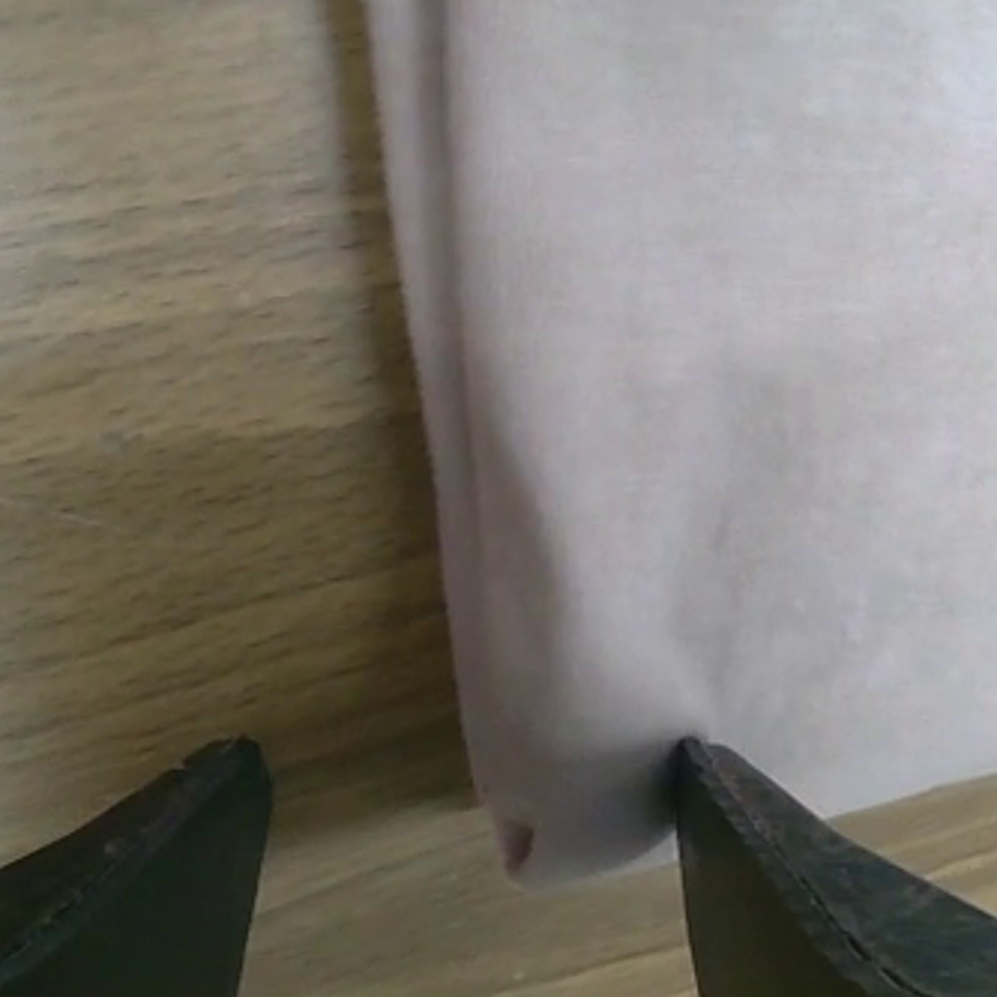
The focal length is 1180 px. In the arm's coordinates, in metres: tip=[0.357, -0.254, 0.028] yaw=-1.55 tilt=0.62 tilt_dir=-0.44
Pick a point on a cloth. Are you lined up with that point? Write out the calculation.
Cloth: pixel (935, 297)
Going straight down, the gripper lands at: (462, 754)
Gap right in the image ≈ 0.059 m
Gap up in the image ≈ 0.056 m
Image right, in the arm's axes = (cos(yaw), sin(yaw)) = (cos(-1.55), sin(-1.55)) = (0.021, -1.000)
Image up, in the arm's axes = (-sin(yaw), cos(yaw)) = (1.000, 0.021)
Move = gap right × image right + gap up × image up = 0.059 × (0.021, -1.000) + 0.056 × (1.000, 0.021) = (0.057, -0.058) m
New position = tip + move = (0.357, -0.254) + (0.057, -0.058) = (0.414, -0.312) m
Length of the move = √(0.057² + (-0.058)²) = 0.081 m
Lined up (within 0.02 m)? 0.081 ≥ 0.02, so no
